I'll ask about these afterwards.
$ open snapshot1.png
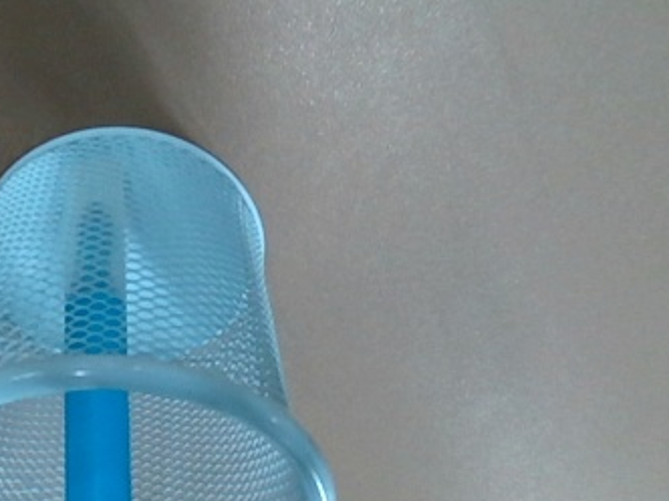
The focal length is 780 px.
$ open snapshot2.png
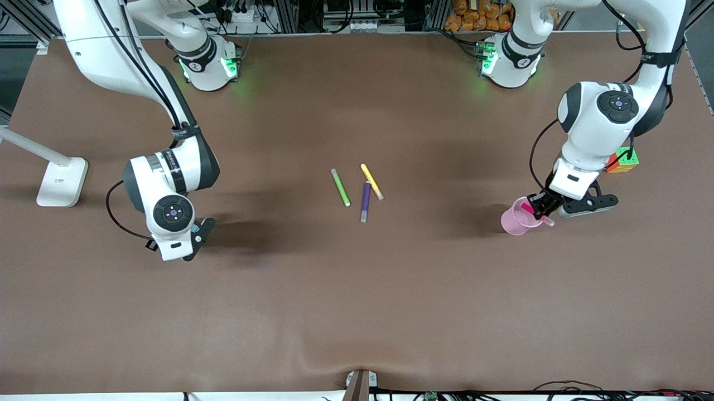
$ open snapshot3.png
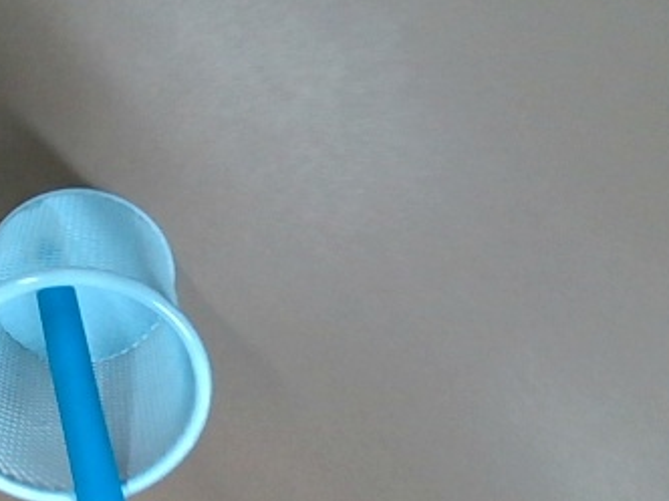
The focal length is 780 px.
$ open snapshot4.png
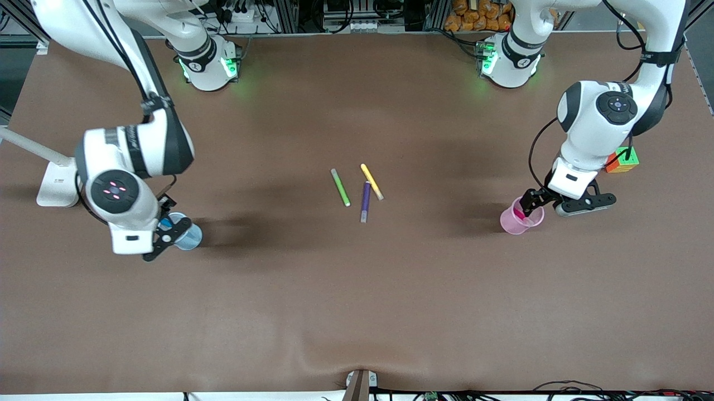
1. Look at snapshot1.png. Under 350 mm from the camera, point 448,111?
Yes
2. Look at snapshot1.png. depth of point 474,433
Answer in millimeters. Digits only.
287
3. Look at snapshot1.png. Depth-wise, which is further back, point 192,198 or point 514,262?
point 514,262
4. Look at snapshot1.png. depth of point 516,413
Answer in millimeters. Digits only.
284
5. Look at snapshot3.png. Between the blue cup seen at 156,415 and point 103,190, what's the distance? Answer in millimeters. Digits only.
95
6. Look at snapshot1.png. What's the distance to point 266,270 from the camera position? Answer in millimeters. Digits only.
227
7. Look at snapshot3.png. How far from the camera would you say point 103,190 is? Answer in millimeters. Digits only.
308
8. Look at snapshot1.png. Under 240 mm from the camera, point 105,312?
Yes
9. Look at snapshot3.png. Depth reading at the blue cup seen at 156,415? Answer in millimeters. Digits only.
275
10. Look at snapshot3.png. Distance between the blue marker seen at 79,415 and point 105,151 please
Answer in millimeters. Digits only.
108
